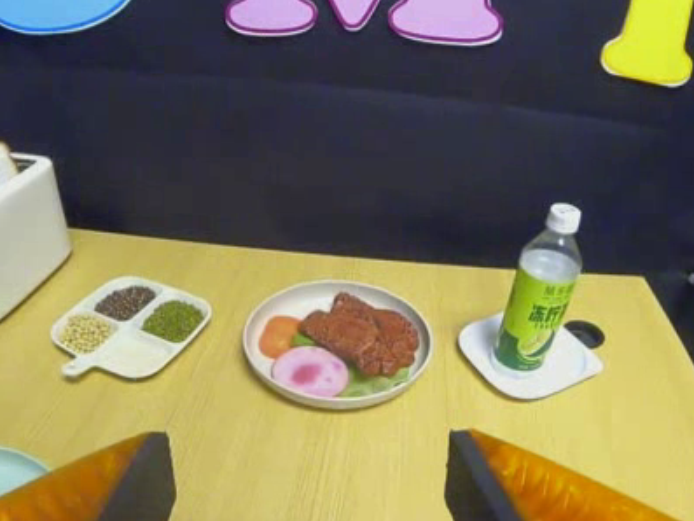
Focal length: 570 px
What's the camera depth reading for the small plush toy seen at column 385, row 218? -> not in this picture
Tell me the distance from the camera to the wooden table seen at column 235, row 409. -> 541mm
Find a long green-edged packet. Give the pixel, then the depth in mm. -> long green-edged packet not visible
